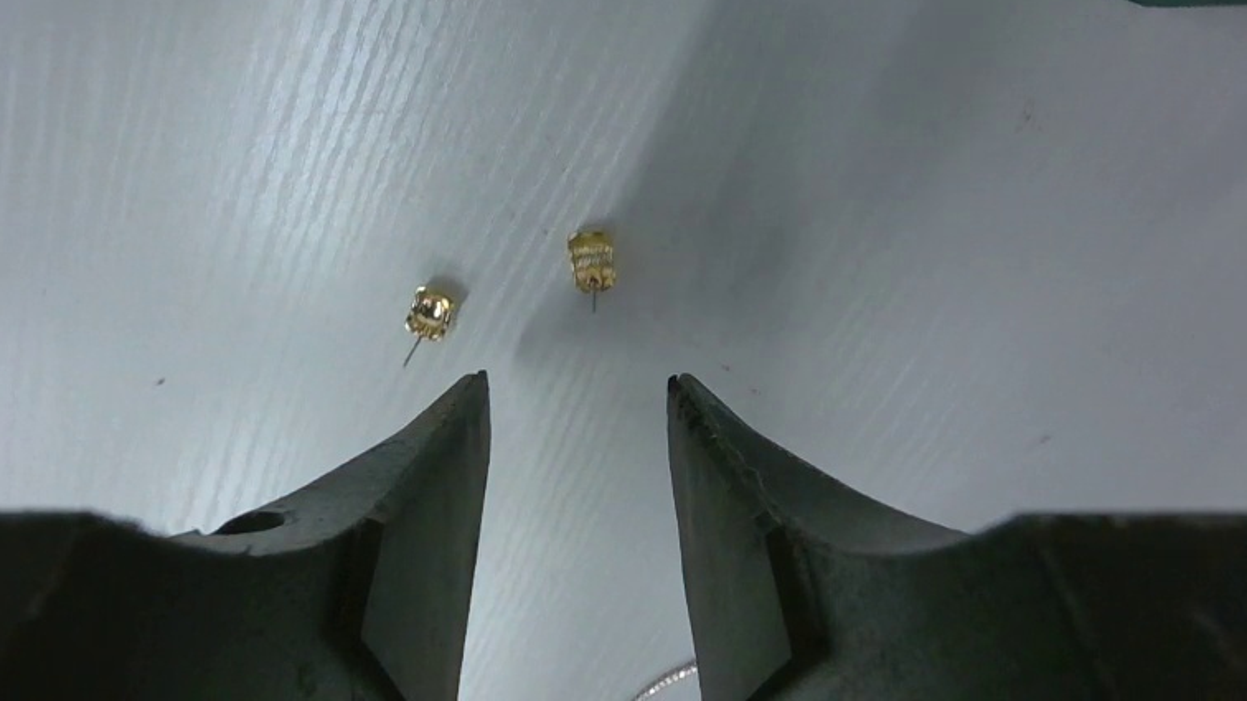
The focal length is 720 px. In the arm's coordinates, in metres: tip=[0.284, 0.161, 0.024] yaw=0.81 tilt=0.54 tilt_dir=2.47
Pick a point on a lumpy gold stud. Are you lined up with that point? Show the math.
Lumpy gold stud: pixel (589, 243)
Where the gripper would land: (580, 357)
Error right in the picture: about 0.002 m
Error up in the picture: about 0.028 m
Picture right, in the arm's axes = (cos(yaw), sin(yaw)) = (cos(0.81), sin(0.81)) = (0.689, 0.724)
Picture up, in the arm's axes = (-sin(yaw), cos(yaw)) = (-0.724, 0.689)
Move = error right * picture right + error up * picture up = 0.002 * (0.689, 0.724) + 0.028 * (-0.724, 0.689) = (-0.019, 0.021) m
New position = tip + move = (0.284, 0.161) + (-0.019, 0.021) = (0.265, 0.182) m
Distance to move = sqrt((-0.019)^2 + 0.021^2) = 0.028 m
Lined up (within 0.02 m)? 0.028 >= 0.02, so no
